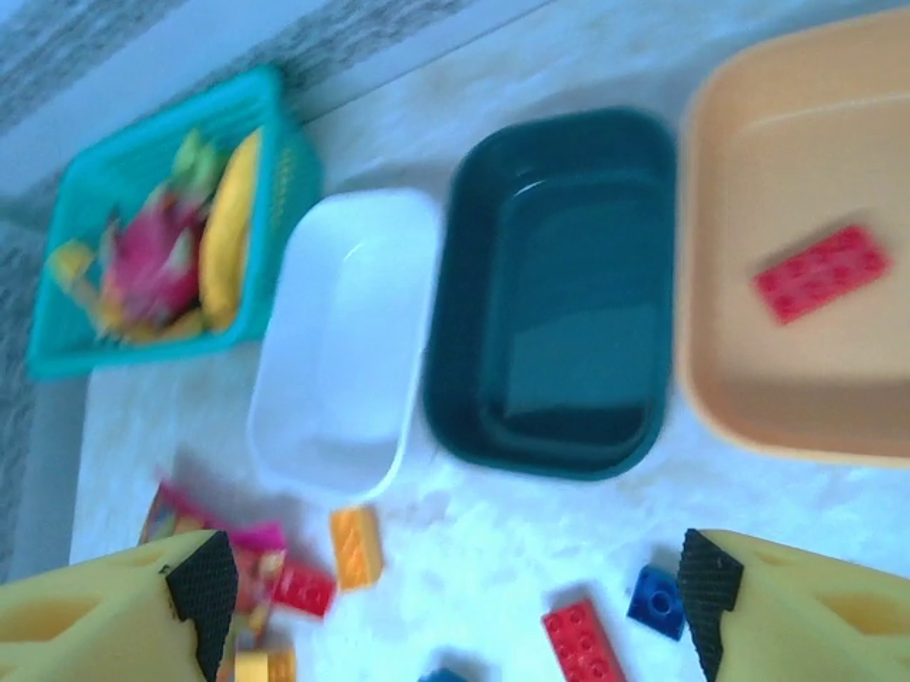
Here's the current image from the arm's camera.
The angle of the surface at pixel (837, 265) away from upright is 74°.
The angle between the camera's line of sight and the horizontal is 58°.
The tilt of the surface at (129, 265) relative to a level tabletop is 19°.
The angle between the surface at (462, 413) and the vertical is 6°.
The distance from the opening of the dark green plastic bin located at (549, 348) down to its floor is 6.2 centimetres.
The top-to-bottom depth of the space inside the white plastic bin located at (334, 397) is 6.4 centimetres.
